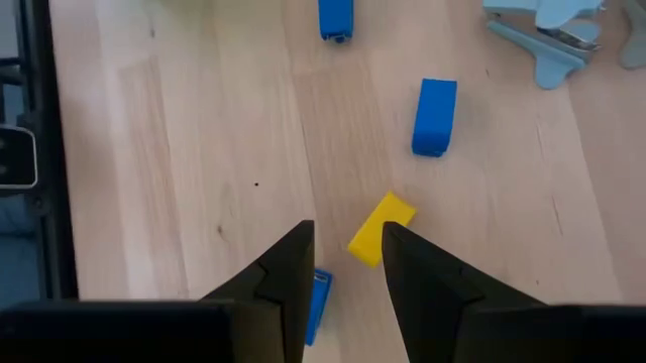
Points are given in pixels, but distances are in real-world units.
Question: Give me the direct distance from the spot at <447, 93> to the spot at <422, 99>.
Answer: roughly 12 mm

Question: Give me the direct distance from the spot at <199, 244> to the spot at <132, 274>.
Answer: roughly 55 mm

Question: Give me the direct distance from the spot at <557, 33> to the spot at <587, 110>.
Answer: roughly 40 mm

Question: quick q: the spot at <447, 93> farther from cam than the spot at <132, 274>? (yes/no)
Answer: no

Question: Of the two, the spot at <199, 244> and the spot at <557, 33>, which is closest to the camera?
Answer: the spot at <557, 33>

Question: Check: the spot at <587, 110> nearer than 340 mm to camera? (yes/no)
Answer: yes

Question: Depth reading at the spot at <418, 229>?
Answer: roughly 176 mm

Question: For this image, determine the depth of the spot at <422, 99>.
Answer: roughly 160 mm

